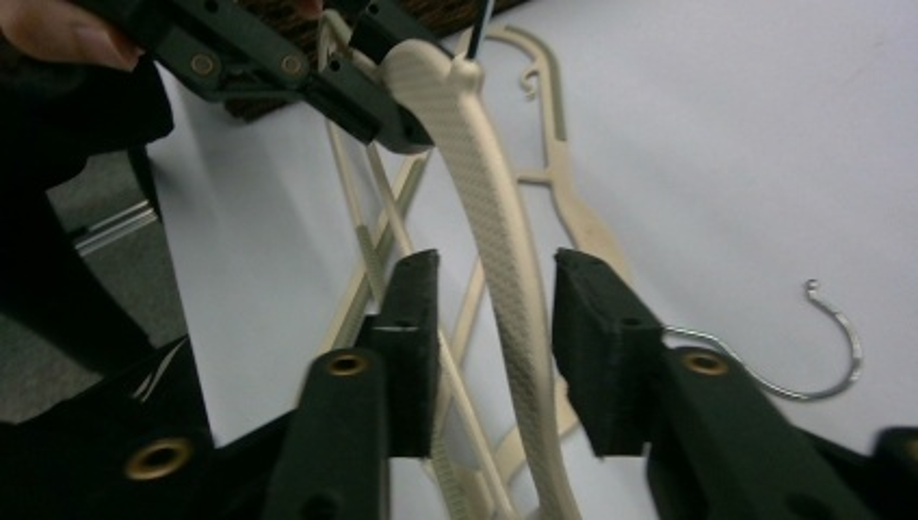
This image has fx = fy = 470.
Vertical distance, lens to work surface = 7.3 inches.
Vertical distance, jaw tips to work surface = 3.5 inches.
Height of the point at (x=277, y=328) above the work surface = 0.0 inches.
